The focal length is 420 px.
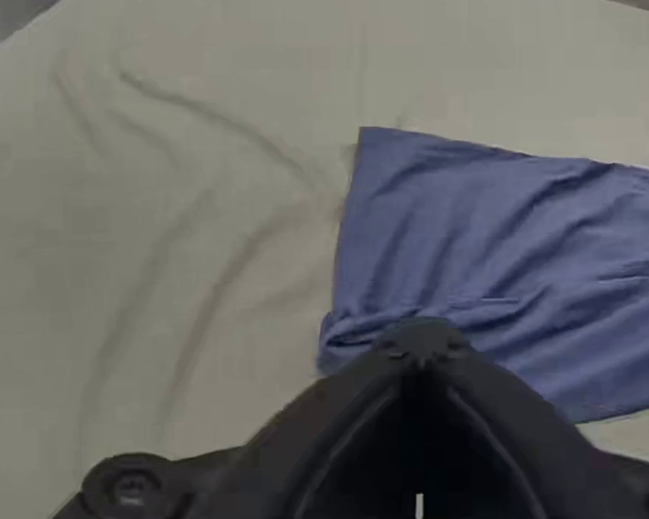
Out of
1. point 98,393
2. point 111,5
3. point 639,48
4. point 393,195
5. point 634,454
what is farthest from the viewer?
point 111,5

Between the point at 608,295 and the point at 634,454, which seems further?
the point at 608,295

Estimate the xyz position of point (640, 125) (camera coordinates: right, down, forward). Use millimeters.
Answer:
(504, -193, 510)

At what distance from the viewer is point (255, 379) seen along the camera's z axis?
0.326 meters

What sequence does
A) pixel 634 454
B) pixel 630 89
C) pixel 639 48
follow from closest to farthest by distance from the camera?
pixel 634 454
pixel 630 89
pixel 639 48

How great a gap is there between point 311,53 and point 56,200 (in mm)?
456

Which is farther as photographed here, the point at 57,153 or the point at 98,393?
the point at 57,153

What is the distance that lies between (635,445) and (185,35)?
0.886 meters

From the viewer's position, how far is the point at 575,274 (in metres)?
0.349

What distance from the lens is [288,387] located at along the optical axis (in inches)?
12.64

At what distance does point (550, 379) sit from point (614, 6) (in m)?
1.282

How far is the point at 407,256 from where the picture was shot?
38.6 cm

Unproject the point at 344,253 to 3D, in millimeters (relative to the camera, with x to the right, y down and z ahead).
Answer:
(19, -5, 394)

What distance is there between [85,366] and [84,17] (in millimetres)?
874

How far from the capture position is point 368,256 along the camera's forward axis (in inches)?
15.33

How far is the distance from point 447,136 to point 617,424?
389mm

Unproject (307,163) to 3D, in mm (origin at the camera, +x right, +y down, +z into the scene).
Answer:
(-21, -109, 473)

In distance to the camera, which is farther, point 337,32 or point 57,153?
point 337,32

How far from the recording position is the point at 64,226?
42.0 cm

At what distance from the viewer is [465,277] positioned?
0.368 meters

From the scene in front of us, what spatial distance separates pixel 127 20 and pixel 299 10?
397 mm

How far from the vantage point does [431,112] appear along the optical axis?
1.745ft

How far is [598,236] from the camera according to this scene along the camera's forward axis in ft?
1.229
